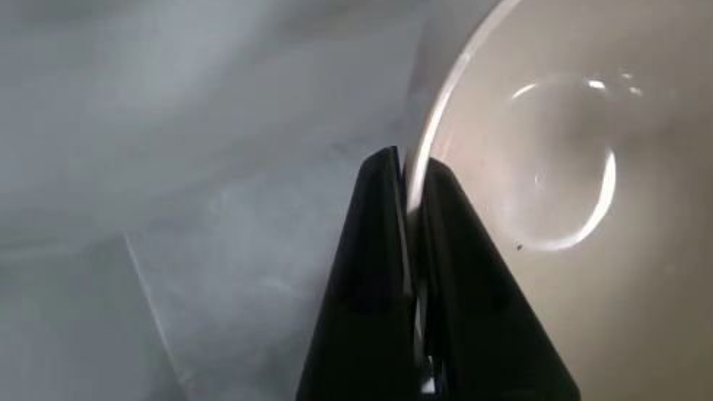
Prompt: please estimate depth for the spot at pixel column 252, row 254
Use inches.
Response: I'd estimate 27.1 in.

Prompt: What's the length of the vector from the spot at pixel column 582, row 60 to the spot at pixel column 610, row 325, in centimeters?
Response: About 9.2 cm.

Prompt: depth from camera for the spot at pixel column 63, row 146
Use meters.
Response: It's about 0.301 m away.

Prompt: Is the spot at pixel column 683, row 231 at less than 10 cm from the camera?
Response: No

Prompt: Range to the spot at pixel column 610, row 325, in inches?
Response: Maybe 6.5 in.

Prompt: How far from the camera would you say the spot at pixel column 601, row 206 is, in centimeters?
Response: It's roughly 17.3 cm from the lens.

